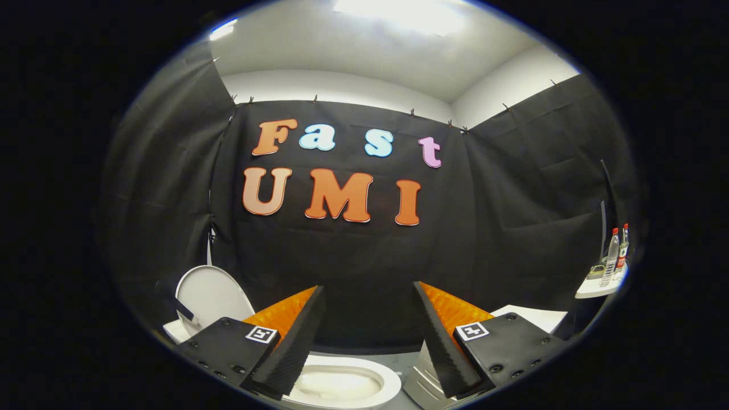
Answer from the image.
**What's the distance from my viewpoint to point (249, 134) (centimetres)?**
Estimated at 104.5 centimetres.

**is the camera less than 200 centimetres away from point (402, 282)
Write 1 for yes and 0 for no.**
1

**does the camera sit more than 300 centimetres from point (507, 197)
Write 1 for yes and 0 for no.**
0

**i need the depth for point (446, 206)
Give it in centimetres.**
About 130.4 centimetres.

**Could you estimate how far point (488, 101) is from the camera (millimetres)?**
It's 1379 millimetres away.

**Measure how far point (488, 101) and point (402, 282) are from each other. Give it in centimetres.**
Around 224.5 centimetres.

